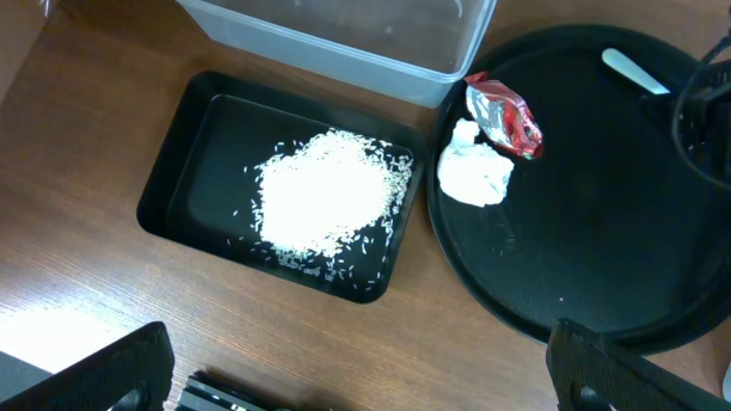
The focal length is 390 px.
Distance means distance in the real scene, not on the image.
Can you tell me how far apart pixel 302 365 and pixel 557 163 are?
352mm

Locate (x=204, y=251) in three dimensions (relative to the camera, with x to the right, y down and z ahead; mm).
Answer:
(-174, 50, 418)

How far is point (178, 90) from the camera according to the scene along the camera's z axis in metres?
0.456

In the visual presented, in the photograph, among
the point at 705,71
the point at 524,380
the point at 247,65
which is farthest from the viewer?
the point at 247,65

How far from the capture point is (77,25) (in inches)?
18.59

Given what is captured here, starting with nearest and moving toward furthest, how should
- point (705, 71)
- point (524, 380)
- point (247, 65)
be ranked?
point (705, 71), point (524, 380), point (247, 65)

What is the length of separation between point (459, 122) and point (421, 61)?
9.5 cm

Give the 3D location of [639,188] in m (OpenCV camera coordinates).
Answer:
(0.302, -0.019, 0.426)

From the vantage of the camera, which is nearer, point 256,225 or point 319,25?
point 256,225

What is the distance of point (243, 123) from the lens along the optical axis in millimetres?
446

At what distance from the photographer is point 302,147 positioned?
1.445 feet

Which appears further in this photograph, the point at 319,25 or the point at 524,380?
the point at 319,25

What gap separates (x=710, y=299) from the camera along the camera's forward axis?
40.6 centimetres

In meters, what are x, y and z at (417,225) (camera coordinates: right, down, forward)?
(0.056, 0.021, 0.425)

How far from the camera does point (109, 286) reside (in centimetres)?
41.8

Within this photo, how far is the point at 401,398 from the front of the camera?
1.299 ft

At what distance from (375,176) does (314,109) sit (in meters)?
0.102

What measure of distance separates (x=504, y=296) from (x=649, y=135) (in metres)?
0.248

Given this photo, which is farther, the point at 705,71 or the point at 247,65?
the point at 247,65

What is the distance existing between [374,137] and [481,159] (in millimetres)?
121

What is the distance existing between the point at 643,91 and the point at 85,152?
65.0 cm

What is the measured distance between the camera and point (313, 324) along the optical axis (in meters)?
0.408

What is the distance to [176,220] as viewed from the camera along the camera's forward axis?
43.0 cm
